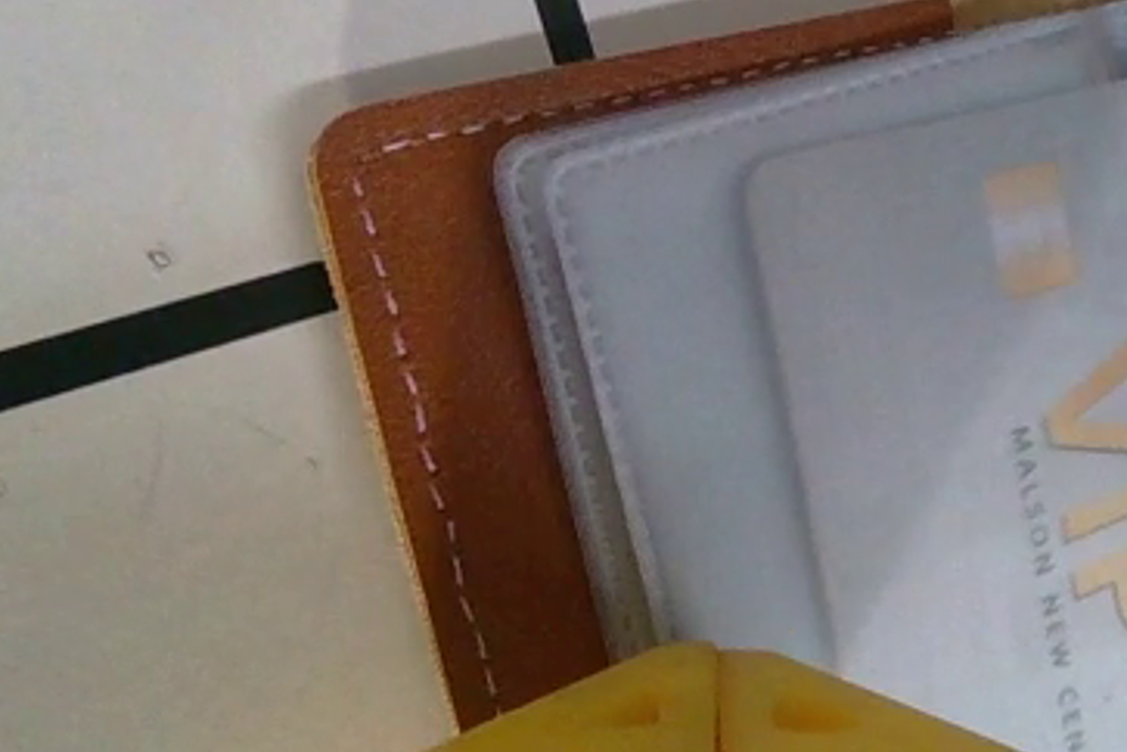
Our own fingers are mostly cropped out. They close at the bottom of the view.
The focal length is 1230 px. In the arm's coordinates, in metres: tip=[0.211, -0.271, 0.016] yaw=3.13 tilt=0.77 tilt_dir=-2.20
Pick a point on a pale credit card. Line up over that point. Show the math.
Pale credit card: pixel (1032, 417)
Spot straight below the gripper: (644, 693)
Offset right in the picture ≈ 0.030 m
Offset up in the picture ≈ 0.022 m
Picture right, in the arm's axes = (cos(yaw), sin(yaw)) = (cos(3.13), sin(3.13)) = (-1.000, 0.012)
Picture up, in the arm's axes = (-sin(yaw), cos(yaw)) = (-0.012, -1.000)
Move = offset right × picture right + offset up × picture up = 0.030 × (-1.000, 0.012) + 0.022 × (-0.012, -1.000) = (-0.030, -0.022) m
Target = tip + move = (0.211, -0.271) + (-0.030, -0.022) = (0.181, -0.293) m
Distance to move = √((-0.030)² + (-0.022)²) = 0.037 m
Already lined up (within 0.02 m)? 0.037 ≥ 0.02, so no
